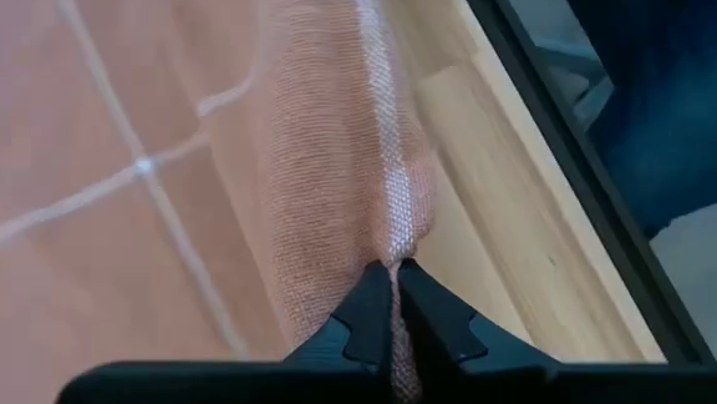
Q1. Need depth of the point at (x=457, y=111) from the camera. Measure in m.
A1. 0.202 m

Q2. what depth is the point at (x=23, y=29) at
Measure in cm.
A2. 21.9 cm

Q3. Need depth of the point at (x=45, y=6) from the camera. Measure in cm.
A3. 22.1 cm

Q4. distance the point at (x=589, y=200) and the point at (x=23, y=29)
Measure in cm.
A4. 31.0 cm

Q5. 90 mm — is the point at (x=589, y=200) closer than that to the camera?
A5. No

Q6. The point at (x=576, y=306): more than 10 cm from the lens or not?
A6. Yes

